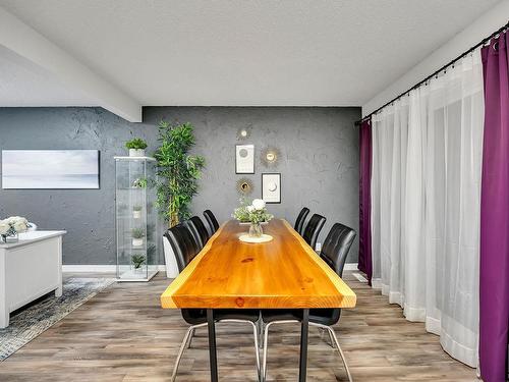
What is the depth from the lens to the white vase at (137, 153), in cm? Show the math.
Edge pixels: (128, 152), (144, 152)
Real span parallel to the image plane: about 22.9 cm
Span in pixels = 144 - 128 = 16 px
Focal length: about 320 px
Depth = focal length * real span / span in pixels = 320 * 22.9 / 16 = 458.0 cm
